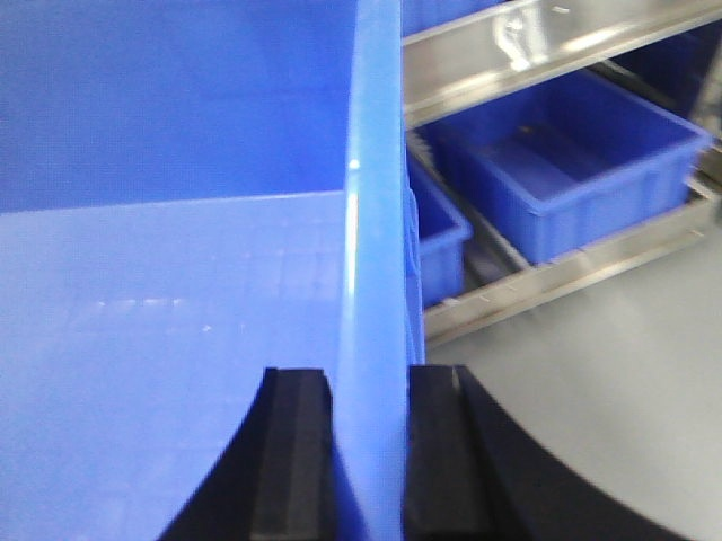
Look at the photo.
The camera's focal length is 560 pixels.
Question: Which is nearer to the camera, would you say: point <248, 147> or point <665, 429>?
Answer: Point <248, 147>.

Question: Is point <289, 227> further away from the camera than point <560, 398>? (Y/N)
Answer: N

Question: In terms of distance to the camera, which is greater: point <103, 401> or point <459, 233>?
Answer: Point <459, 233> is the more distant one.

Question: How far are point <560, 398> and point <248, 147> from each other (cm)? A rough figure will do.
Answer: Somewhere around 88 cm.

Question: In this picture, how far from the camera is point <254, 338> (cm)? A rough figure will do.
Answer: Looks like 29 cm.

